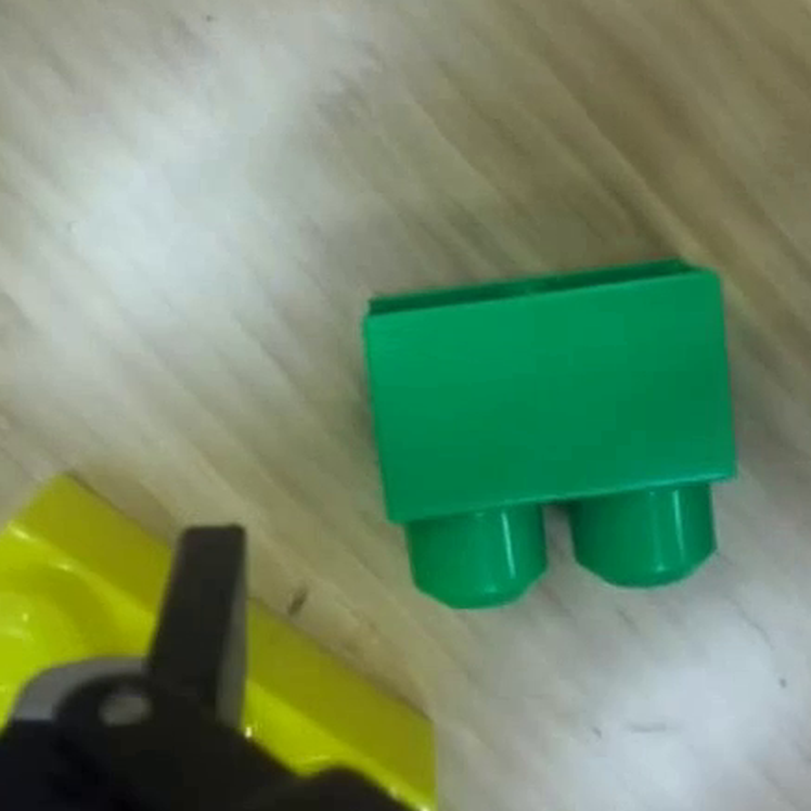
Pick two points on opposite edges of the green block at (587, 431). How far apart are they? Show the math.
True size ≈ 6.1 cm
Endpoints: (380, 457), (731, 414)
Size in the image = √((731 − 380)² + (457 − 414)²) = 354 px
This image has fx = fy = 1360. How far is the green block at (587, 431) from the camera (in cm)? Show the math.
Distance = focal length × true size / size in the image = 1360 × 6.1 / 354 = 23.4 cm
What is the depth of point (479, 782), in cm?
29.9
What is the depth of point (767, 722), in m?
0.292
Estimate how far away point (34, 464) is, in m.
0.286
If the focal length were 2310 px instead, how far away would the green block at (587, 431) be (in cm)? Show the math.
Distance = focal length × true size / size in the image = 2310 × 6.1 / 354 = 39.8 cm
